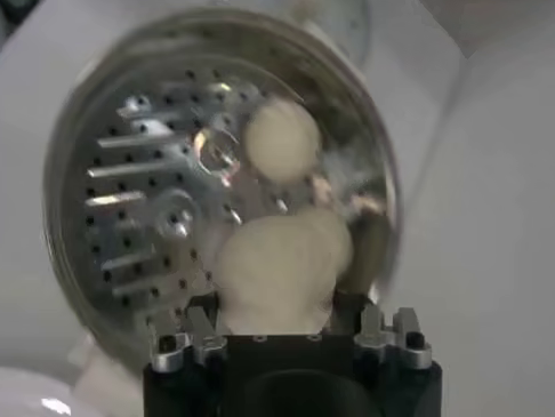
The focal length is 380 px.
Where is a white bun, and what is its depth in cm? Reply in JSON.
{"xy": [281, 136], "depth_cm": 33.5}
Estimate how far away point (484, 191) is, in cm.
54.4
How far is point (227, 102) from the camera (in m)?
0.358
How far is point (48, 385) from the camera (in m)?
0.385
